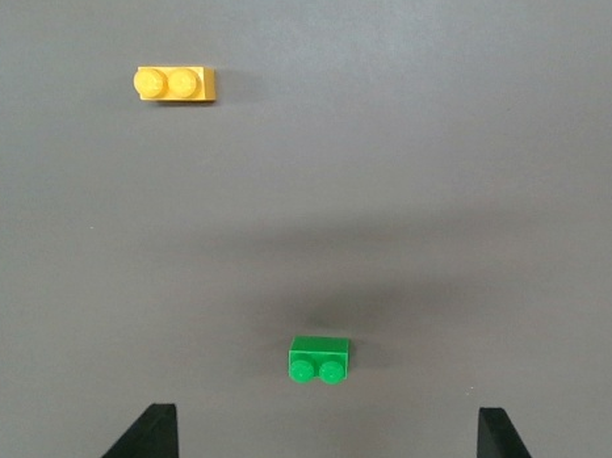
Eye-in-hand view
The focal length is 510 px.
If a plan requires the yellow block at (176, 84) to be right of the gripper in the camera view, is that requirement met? no
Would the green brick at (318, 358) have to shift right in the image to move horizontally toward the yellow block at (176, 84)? no
